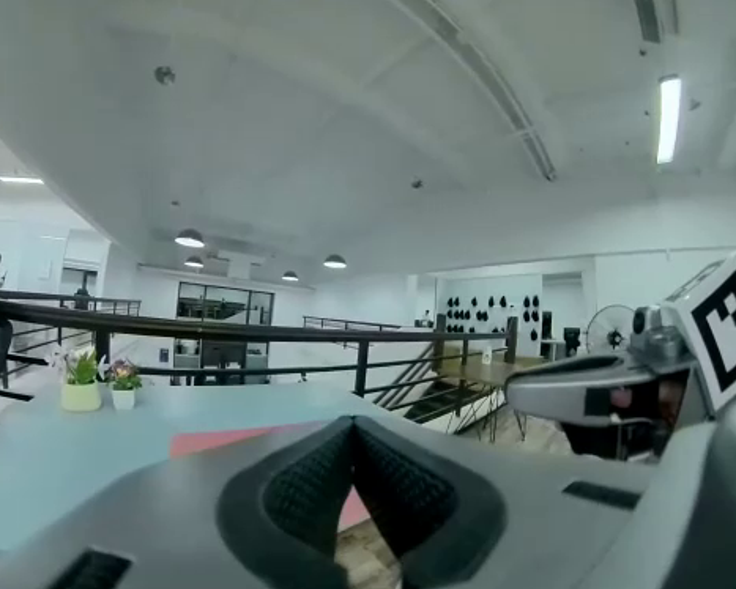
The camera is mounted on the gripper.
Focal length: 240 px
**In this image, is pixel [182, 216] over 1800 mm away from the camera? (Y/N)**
Y

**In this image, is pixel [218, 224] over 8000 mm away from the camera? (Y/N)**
N

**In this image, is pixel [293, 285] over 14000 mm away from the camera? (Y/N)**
N

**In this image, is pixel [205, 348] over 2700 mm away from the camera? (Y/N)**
Y

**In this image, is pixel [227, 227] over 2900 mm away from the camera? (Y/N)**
Y

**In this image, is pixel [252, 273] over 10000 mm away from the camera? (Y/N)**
N

